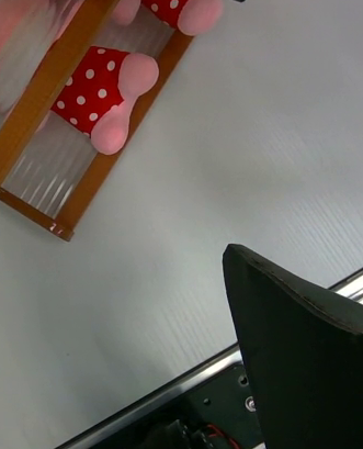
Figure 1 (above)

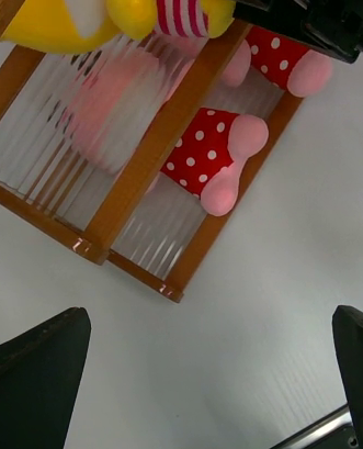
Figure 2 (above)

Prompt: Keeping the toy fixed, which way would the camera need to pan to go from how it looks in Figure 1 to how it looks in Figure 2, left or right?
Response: left

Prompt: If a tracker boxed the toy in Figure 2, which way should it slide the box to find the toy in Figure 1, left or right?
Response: left

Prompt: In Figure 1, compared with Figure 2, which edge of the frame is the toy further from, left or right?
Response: right

